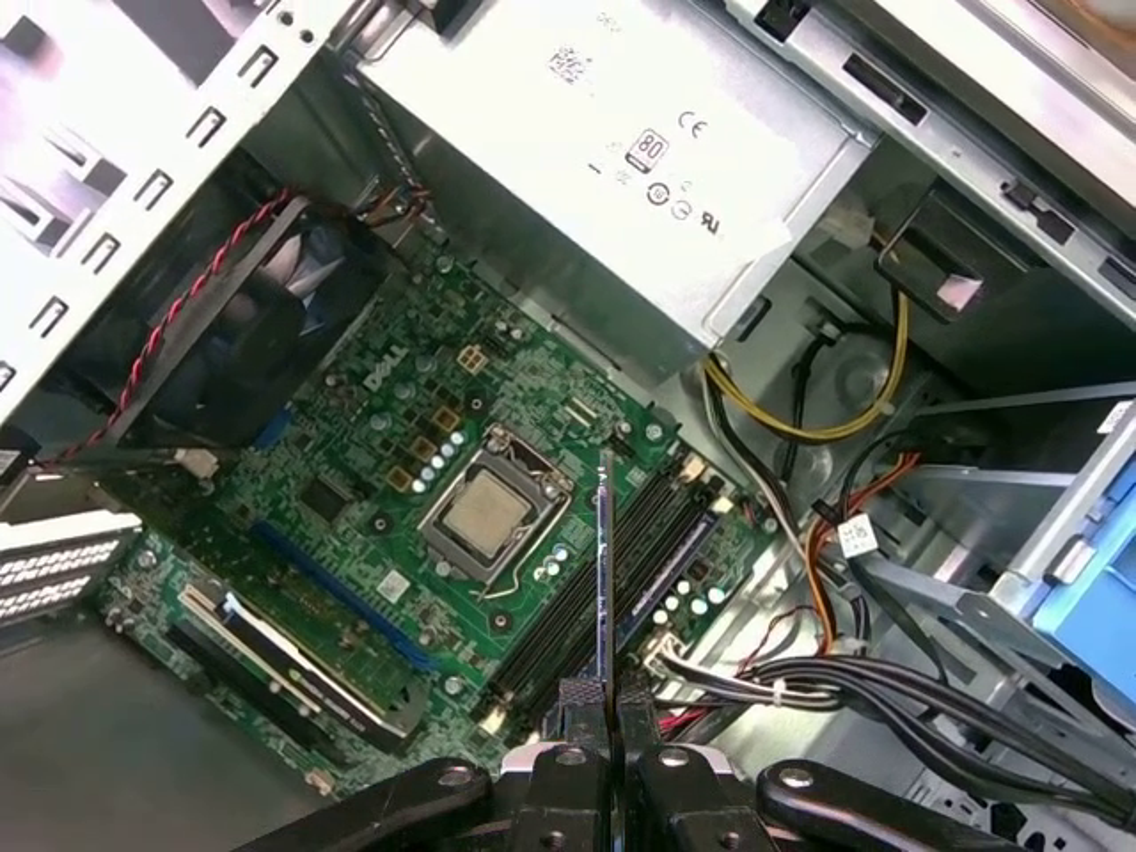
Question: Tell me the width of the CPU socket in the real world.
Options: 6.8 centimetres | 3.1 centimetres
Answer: 6.8 centimetres

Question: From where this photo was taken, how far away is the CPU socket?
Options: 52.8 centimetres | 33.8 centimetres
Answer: 33.8 centimetres

